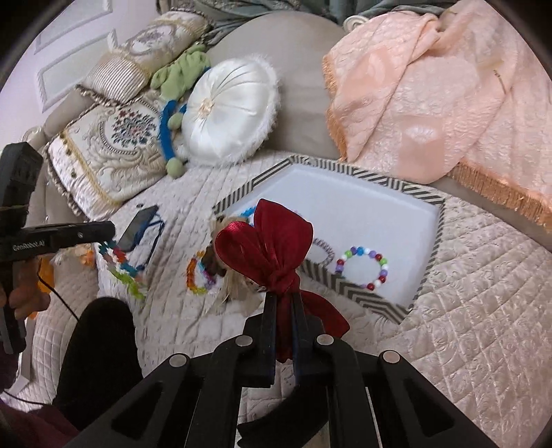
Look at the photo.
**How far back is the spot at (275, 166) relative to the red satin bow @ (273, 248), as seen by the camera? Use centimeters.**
28.9 centimetres

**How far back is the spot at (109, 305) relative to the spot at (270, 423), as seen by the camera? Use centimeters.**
14.7 centimetres

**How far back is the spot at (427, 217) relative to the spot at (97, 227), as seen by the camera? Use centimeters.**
14.2 centimetres

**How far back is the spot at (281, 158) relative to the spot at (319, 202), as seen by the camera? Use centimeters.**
19.9 centimetres

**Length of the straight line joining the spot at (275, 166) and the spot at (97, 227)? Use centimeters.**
35.4 centimetres

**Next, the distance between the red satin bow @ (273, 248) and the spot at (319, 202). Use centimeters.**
25.1 centimetres

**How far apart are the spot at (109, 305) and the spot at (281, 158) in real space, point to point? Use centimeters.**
54.2 centimetres

